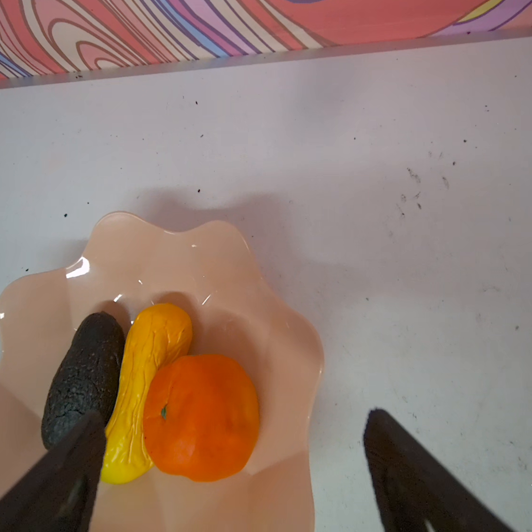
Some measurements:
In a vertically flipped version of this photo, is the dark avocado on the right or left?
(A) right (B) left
B
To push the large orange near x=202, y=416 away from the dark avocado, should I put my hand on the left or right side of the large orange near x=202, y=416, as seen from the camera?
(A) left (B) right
A
